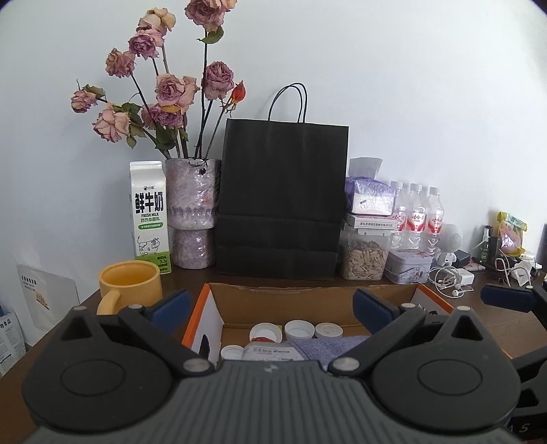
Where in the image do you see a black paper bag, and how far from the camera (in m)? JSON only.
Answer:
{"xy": [282, 201], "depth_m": 0.507}

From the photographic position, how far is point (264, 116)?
56.5cm

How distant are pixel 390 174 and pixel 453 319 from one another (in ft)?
1.971

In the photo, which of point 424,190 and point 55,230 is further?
point 55,230

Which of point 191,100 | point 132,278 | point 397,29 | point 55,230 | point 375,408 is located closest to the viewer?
point 375,408

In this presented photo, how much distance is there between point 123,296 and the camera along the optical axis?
278 millimetres

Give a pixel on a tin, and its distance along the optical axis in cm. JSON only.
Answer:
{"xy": [409, 266], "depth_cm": 50.5}

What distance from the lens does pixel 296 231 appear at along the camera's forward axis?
1.692 ft

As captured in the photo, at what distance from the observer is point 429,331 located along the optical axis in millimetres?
76

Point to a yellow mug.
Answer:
[131, 283]

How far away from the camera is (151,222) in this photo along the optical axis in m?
0.461

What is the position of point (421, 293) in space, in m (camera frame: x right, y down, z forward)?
(0.230, 0.102, 0.338)

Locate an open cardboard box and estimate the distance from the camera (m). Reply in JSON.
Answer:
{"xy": [274, 300], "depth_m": 0.336}

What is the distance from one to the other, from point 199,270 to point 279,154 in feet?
0.984

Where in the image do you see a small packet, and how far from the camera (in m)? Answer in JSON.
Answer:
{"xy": [272, 353], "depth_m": 0.220}

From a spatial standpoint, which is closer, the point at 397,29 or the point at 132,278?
the point at 132,278

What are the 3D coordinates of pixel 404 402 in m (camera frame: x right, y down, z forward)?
(0.029, 0.039, 0.041)

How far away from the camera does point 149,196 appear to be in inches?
17.64

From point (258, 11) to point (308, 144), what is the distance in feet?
1.392

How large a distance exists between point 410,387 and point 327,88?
2.102 ft

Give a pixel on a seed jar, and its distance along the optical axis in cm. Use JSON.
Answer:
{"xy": [363, 256], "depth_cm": 51.7}

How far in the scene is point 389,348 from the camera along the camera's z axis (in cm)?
6.4

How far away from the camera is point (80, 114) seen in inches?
21.87
